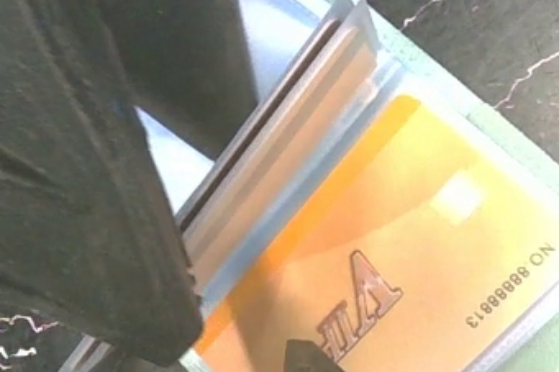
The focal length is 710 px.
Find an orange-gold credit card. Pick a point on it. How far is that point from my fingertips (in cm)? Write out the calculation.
Where the fingertips would meet: pixel (184, 347), depth ≈ 14.9 cm
Orange-gold credit card: pixel (422, 248), depth ≈ 16.4 cm
Forward = object depth - fingertip depth = 16.4 - 14.9 = 1.5 cm
Right of the fingertips ≈ 5.4 cm
Down from the fingertips ≈ -2.1 cm
Total distance = √(forward² + right² + down²) = √(1.5² + 5.4² + (-2.1)²) = 6.0 cm
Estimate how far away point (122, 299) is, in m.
0.117
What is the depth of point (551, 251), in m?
0.153
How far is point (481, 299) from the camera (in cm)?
15.9
